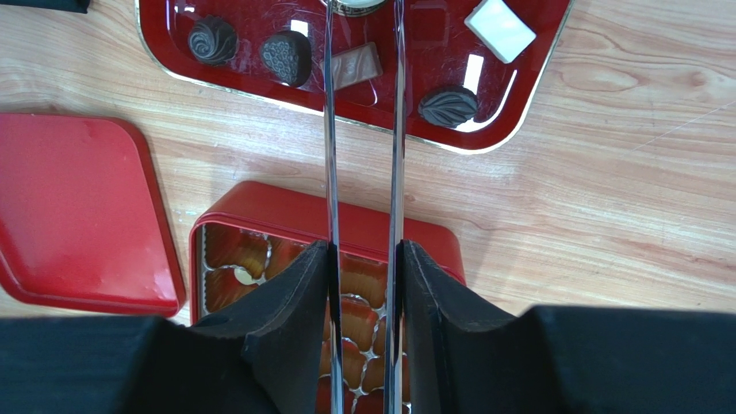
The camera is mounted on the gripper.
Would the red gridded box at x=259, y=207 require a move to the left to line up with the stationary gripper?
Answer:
No.
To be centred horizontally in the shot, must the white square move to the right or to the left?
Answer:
Left.
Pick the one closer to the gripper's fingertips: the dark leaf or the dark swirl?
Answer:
The dark leaf.
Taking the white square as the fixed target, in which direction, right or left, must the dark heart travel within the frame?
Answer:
Right.
